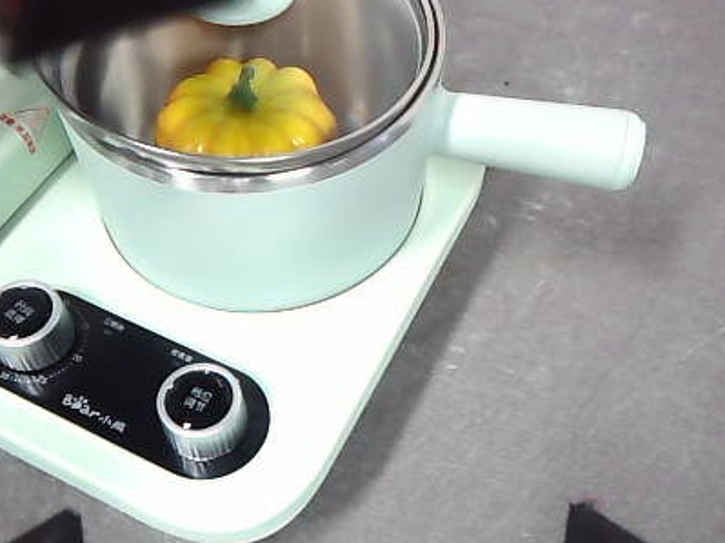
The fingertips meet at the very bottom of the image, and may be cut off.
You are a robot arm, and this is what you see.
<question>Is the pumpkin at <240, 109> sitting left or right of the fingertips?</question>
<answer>left</answer>
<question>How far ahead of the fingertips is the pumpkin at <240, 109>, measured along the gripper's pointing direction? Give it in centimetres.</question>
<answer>25.6 cm</answer>
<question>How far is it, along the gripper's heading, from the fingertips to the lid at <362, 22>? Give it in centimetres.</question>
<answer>27.1 cm</answer>
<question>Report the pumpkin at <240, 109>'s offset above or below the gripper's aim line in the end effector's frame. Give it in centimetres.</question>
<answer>up: 3.7 cm</answer>
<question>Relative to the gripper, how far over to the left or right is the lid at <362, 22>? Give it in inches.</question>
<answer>right: 0.7 in</answer>
